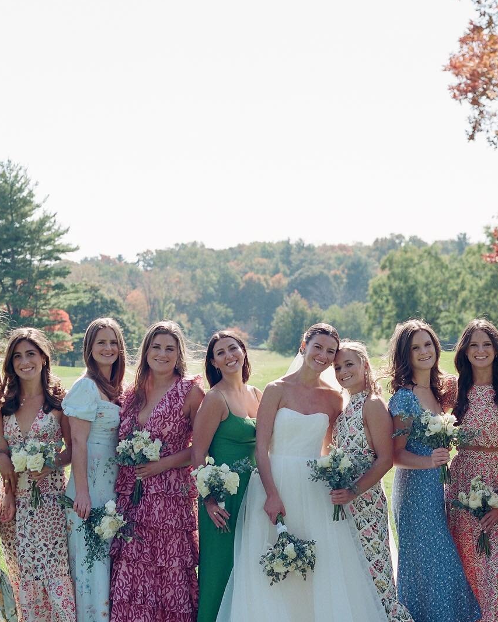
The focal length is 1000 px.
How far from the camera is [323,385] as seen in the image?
7007mm

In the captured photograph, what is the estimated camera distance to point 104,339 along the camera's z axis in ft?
23.2

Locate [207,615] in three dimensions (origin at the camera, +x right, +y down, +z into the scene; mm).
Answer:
(-275, 2026, 6688)

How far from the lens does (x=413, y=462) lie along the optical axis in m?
6.73

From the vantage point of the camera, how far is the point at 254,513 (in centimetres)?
679

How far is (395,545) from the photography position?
7.67m

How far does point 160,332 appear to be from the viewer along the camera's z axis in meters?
7.03

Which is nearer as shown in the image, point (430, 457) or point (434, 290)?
point (430, 457)

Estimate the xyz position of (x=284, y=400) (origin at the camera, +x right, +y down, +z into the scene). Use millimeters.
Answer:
(243, 610, 6809)

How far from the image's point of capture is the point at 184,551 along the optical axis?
22.5ft

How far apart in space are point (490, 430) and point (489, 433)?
21 millimetres

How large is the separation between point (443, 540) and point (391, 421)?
2.89ft

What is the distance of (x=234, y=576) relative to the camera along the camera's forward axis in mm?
6680

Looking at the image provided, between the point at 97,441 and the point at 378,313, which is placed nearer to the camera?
the point at 97,441

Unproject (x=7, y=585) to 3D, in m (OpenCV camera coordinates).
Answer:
(-1.67, 1.90, 6.99)

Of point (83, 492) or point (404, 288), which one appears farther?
point (404, 288)

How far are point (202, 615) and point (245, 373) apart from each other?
1.69m

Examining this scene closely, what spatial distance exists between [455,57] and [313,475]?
16.7 m

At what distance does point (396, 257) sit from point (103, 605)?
233 ft

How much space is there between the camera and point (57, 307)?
178 feet

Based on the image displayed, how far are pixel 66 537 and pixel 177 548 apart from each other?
2.52ft
